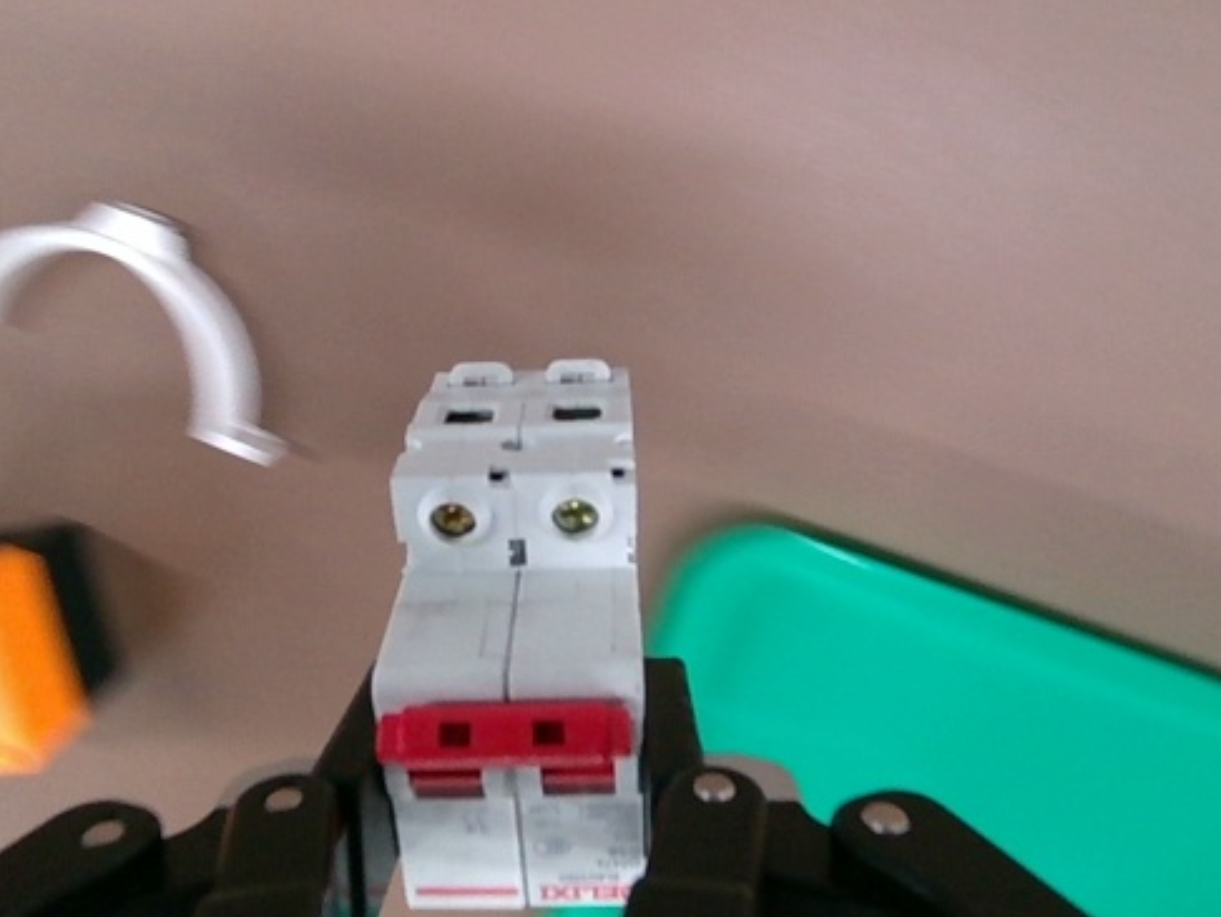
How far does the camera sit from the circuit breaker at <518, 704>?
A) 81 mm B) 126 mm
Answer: B
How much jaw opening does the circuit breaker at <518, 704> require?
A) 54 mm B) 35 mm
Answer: B
